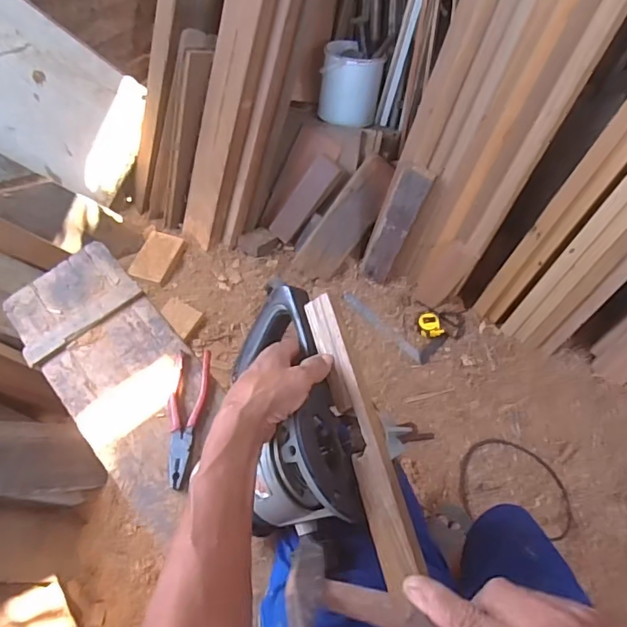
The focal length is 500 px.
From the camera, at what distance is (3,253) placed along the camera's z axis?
3.876 ft

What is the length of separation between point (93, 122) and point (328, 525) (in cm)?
132.7

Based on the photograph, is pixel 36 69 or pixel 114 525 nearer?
pixel 114 525

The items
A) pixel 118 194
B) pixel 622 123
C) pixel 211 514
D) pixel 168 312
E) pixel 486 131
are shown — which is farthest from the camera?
pixel 118 194

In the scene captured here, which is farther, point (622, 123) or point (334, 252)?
point (334, 252)

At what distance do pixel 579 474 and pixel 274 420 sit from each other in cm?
108.0

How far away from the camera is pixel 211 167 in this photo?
1388 mm

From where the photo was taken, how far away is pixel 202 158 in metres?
1.390

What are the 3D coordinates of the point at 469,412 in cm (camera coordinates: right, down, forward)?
(41.3, 26.4, 132.0)

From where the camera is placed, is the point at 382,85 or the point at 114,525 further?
the point at 382,85

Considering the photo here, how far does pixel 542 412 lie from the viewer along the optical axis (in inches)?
51.44

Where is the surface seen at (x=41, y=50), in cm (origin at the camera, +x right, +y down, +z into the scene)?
(-66.5, -64.4, 123.4)

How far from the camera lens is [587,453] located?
1.247 meters

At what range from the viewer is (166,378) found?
0.727 meters

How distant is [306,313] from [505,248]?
3.000 feet

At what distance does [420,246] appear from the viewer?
4.530 ft

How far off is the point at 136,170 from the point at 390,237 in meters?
0.825

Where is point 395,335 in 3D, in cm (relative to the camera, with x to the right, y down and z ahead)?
(23.4, 6.4, 141.8)

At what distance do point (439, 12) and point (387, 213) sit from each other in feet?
1.609

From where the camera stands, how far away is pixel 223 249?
4.882ft

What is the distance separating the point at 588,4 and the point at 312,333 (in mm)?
819

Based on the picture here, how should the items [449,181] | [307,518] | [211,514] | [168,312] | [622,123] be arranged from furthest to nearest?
1. [168,312]
2. [449,181]
3. [622,123]
4. [307,518]
5. [211,514]

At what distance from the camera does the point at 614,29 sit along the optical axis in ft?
2.967
